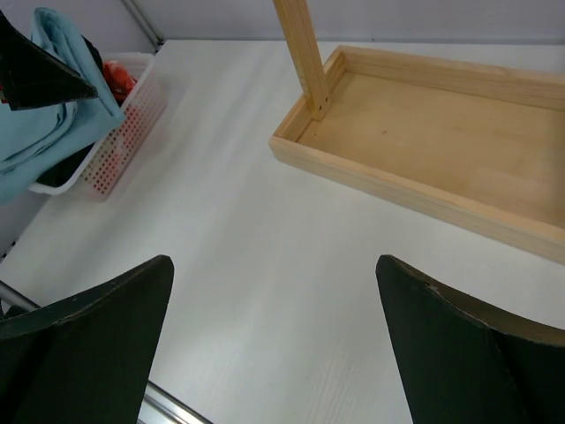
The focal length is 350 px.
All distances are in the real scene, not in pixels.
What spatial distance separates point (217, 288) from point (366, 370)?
24.1cm

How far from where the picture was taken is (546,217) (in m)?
0.418

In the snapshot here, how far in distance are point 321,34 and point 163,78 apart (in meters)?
0.397

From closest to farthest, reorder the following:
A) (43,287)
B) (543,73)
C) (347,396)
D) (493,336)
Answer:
(493,336) → (347,396) → (543,73) → (43,287)

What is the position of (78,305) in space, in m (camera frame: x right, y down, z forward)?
(-0.054, 0.024, 0.090)

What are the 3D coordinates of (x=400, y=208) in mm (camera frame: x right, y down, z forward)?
(168, -10, 491)

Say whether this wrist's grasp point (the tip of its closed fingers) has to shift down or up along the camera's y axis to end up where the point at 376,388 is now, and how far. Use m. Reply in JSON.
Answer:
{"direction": "down", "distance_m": 0.179}

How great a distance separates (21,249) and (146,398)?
0.471m

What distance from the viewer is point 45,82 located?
35.5cm

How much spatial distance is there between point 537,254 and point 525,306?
6.5cm

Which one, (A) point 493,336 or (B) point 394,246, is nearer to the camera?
(A) point 493,336

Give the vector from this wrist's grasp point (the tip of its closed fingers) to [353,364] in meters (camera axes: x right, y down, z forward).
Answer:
(0.089, 0.160, 0.266)

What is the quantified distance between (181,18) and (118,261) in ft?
2.121

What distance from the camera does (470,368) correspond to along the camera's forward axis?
0.079 m

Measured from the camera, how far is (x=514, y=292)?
396 millimetres

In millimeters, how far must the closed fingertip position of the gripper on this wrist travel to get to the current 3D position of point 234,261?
397

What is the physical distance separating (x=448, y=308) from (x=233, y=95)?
71.1 centimetres

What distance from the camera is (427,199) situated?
0.441m

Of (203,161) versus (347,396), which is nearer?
(347,396)

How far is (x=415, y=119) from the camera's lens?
0.546 meters

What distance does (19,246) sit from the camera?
0.723 meters

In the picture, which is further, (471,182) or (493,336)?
(471,182)

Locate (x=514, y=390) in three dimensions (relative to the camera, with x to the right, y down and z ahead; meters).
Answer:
(0.044, 0.033, 0.064)

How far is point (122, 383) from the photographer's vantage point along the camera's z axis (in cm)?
10.2

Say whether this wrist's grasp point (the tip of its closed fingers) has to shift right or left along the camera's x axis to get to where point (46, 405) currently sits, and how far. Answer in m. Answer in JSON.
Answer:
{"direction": "left", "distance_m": 0.044}

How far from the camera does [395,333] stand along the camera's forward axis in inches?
5.09

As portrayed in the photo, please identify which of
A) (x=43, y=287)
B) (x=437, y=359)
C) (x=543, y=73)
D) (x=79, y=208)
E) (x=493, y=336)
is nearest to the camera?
(x=493, y=336)
